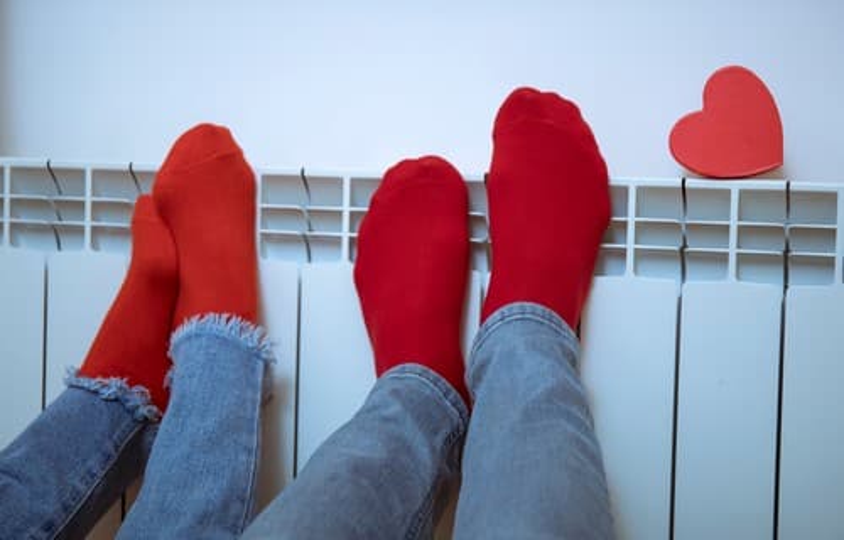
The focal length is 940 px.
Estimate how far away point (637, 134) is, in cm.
82.1
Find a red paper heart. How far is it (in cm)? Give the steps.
Location: (731, 129)
Edges: (694, 171), (767, 88)
Span in pixels = sqrt((767 - 694)**2 + (171 - 88)**2) = 111 px
Real span ~ 8.8 cm
Depth = focal length * real span / span in pixels = 940 * 8.8 / 111 = 74.5 cm
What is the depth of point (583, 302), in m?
0.760
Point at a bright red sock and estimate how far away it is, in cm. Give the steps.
Location: (416, 269)
Edges: (416, 361), (417, 159)
Span in pixels = sqrt((417 - 416)**2 + (361 - 159)**2) = 202 px
Real span ~ 17.3 cm
Depth = focal length * real span / span in pixels = 940 * 17.3 / 202 = 80.5 cm
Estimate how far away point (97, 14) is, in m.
0.891
